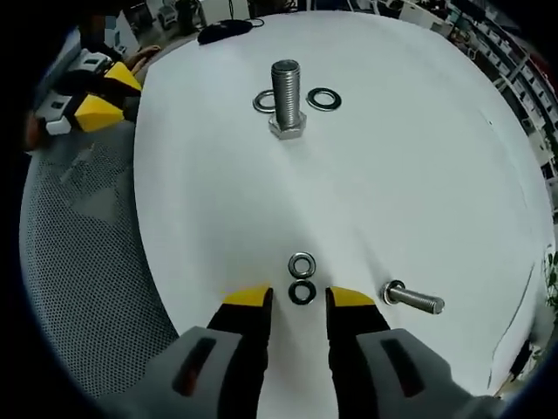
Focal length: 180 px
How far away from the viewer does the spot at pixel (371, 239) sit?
approximately 13.1 cm
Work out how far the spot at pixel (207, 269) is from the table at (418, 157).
approximately 22.0 cm
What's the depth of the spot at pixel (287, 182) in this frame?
approximately 14.4 cm
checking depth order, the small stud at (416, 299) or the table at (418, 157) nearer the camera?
the small stud
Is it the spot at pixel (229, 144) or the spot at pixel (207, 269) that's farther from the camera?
the spot at pixel (229, 144)
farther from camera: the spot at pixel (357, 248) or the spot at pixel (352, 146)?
the spot at pixel (352, 146)
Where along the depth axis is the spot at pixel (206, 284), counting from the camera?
approximately 12.5 cm
